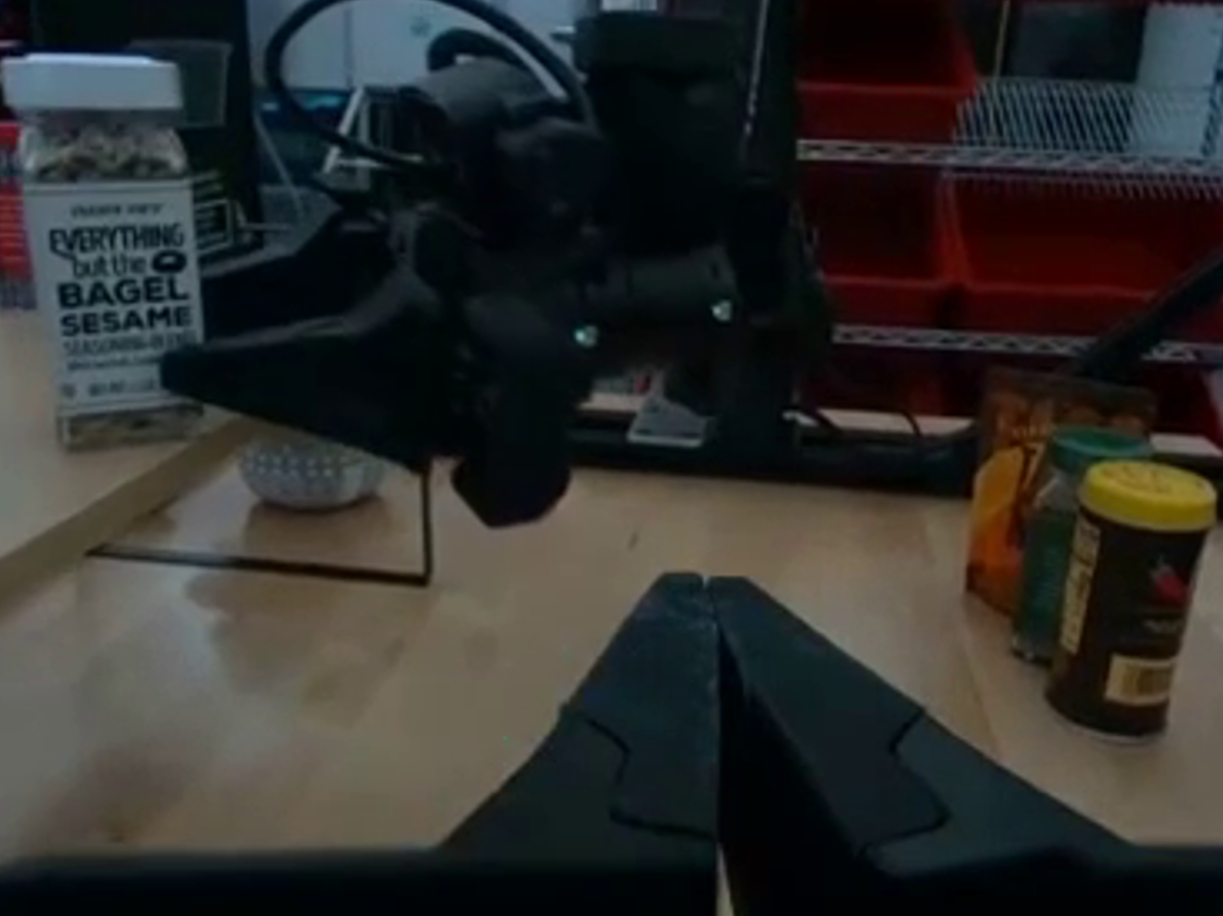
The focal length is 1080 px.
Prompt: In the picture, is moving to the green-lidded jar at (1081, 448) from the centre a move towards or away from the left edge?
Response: away from

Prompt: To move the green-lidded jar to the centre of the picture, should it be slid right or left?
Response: left

